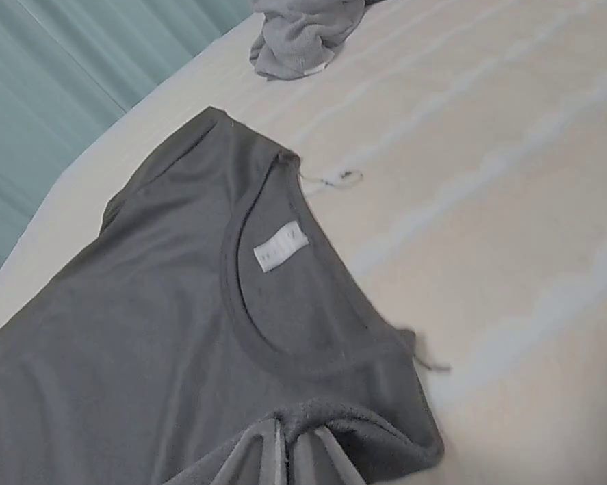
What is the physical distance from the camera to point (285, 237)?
0.693ft

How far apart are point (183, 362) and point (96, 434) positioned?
0.280 ft

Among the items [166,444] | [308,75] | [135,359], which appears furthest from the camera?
[308,75]

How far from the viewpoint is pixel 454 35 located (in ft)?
0.870

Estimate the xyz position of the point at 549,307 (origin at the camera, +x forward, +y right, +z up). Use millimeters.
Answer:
(114, 90, -23)

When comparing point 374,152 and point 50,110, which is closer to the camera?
point 374,152

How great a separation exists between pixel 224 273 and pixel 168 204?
138mm

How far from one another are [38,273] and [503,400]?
679 mm

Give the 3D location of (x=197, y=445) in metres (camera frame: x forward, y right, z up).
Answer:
(0.151, -0.050, -0.098)

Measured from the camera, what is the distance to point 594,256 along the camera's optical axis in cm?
11.4

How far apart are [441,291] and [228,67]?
0.650 meters

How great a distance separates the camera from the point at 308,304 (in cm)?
17.4

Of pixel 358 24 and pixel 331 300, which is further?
pixel 358 24

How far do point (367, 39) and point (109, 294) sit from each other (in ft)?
1.211

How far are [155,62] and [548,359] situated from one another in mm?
1727

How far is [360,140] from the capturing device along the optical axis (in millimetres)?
241

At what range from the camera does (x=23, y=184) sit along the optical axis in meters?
1.681

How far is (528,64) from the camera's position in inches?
7.65

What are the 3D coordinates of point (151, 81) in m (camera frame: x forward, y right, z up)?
(1.460, -0.693, 0.745)

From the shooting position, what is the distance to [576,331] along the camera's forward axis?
0.340 feet

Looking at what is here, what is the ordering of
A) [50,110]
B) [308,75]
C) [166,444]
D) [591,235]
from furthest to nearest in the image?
1. [50,110]
2. [308,75]
3. [166,444]
4. [591,235]

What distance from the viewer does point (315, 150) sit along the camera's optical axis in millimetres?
264

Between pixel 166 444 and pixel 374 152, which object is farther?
pixel 374 152
